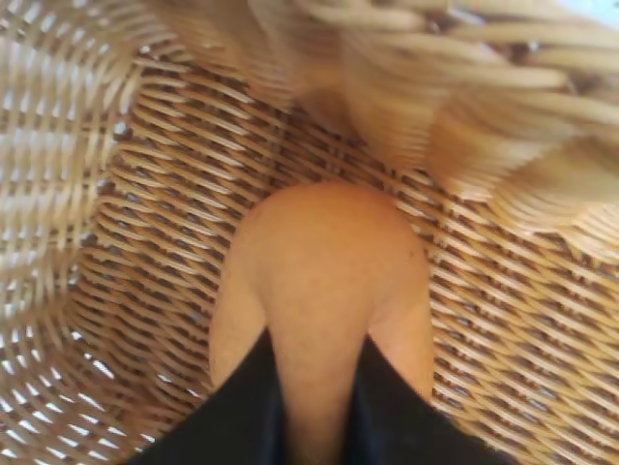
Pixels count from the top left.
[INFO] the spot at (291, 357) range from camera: 8.6 centimeters
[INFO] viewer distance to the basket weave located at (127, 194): 17.9 centimeters
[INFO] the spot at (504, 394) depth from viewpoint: 16.7 centimeters
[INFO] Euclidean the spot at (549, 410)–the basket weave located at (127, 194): 16.5 centimeters
